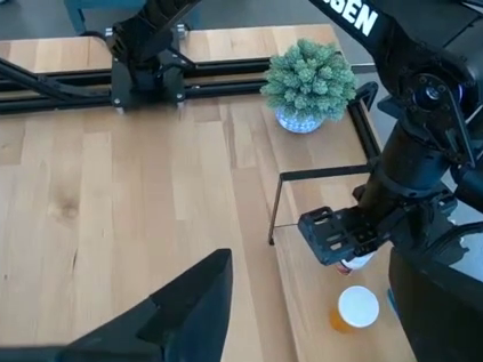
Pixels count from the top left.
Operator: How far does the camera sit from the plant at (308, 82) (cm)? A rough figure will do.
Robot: 56 centimetres from the camera.
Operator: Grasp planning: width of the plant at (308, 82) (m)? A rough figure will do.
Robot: About 0.14 metres across.
